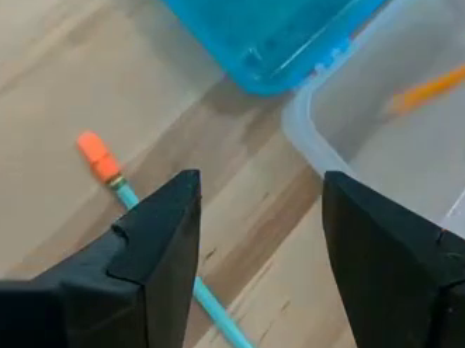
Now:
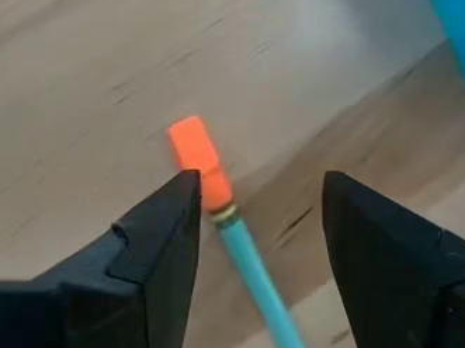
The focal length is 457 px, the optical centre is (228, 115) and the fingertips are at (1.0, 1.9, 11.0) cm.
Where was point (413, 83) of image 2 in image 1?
[213, 97]
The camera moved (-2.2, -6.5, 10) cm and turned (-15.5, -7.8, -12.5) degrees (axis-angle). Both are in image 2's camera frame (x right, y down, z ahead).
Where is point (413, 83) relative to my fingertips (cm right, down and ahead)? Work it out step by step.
Match in image 1: (213, 97)
Lens distortion: small
Without the rotation = (213, 97) rotated by (15.5, 7.8, 12.5) degrees = (295, -27)
Shift in x = 295 - 413 = -118 px
Pixels from centre = 295 - 228 = 67 px
Depth = (focal length * move right - pixels from centre * move ahead) / shift = (457 * (-2.2) - 67 * 10) / (-118) = (-1005.4 - 670) / (-118) = -1675.4 / (-118) = 14.2 cm
Right of the camera = (x - centre x) * depth / focal length = (413 - 228) * 14.2 / 457 = 5.7 cm
Down from the camera = (y - centre y) * depth / focal length = (83 - 115) * 14.2 / 457 = -1.0 cm
Offset = (right, down, depth) - fingertips = (5.7, -1.0, 14.2) - (1.0, 1.9, 11.0) = (4.7, -2.9, 3.2) cm
Between the fingers? no
